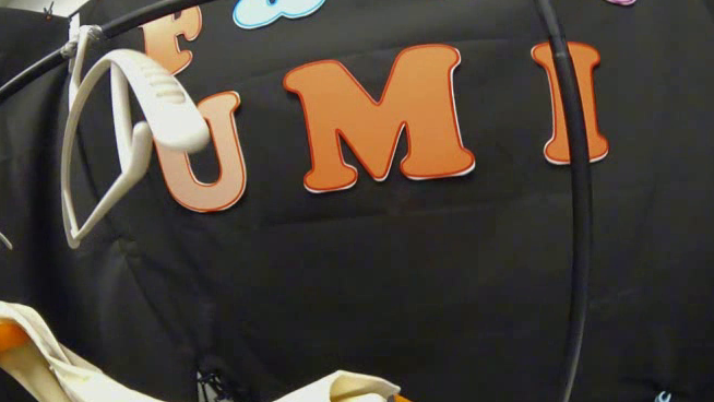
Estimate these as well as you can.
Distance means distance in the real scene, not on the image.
Let me check the distance from pixel x=146, y=227 to pixel x=158, y=382.
approximately 24.3 inches

Of pixel x=549, y=177 and pixel x=146, y=227, which lies nearer to the camera?
pixel x=549, y=177

Measure how much further back pixel x=158, y=382 is relative to pixel x=549, y=351.
approximately 4.9 inches

Please report the distance between the lens and pixel x=182, y=314.
approximately 37.1 inches

